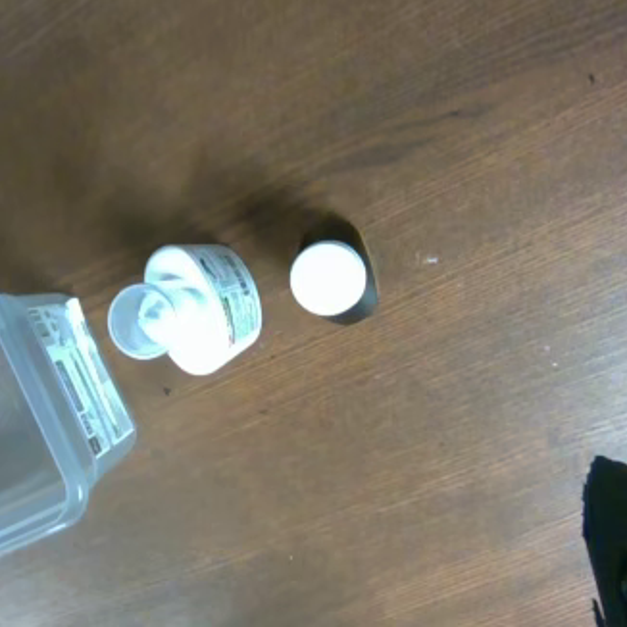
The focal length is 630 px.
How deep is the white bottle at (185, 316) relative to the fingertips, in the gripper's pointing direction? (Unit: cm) The white bottle at (185, 316): 16.9 centimeters.
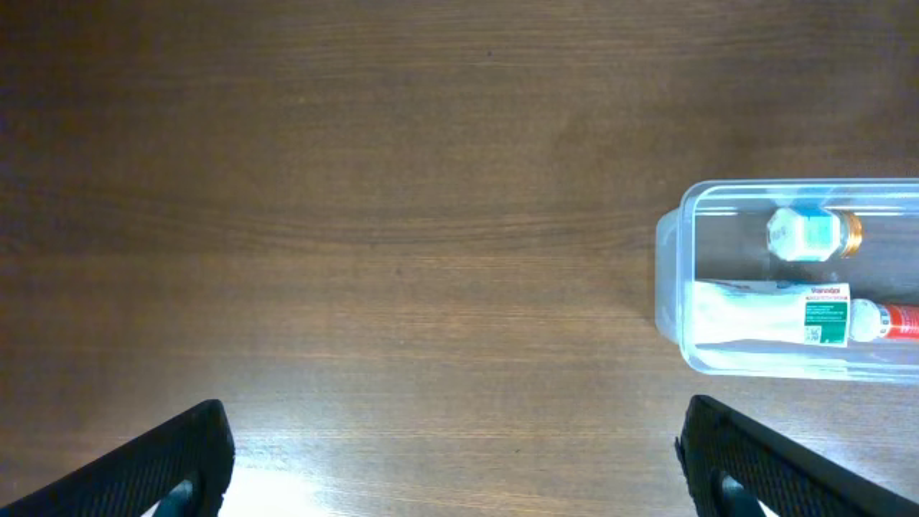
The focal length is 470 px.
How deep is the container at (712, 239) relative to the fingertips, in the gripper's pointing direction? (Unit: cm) The container at (712, 239): 30.8 centimeters.
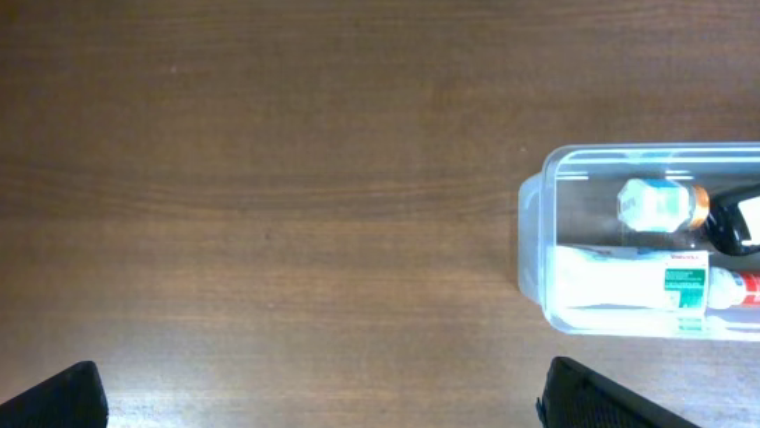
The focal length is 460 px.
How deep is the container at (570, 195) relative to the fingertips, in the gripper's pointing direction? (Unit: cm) The container at (570, 195): 31.1 centimeters.
